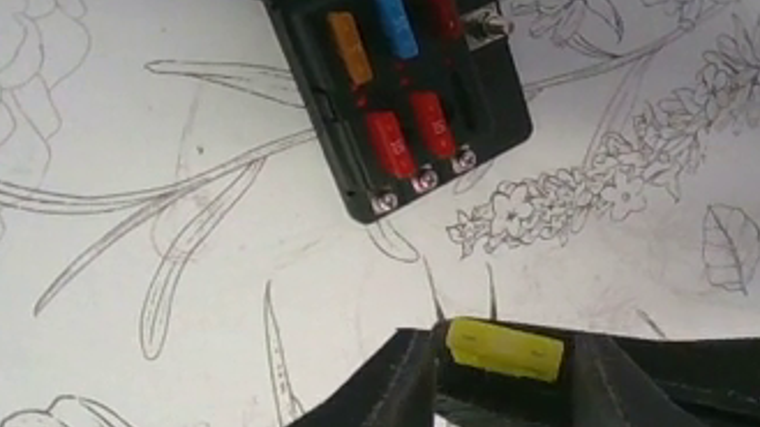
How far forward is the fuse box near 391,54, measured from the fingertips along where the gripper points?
I'd say 122 millimeters.

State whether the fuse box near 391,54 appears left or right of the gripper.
That's left.

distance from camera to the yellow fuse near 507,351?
The yellow fuse near 507,351 sits about 150 millimeters away.

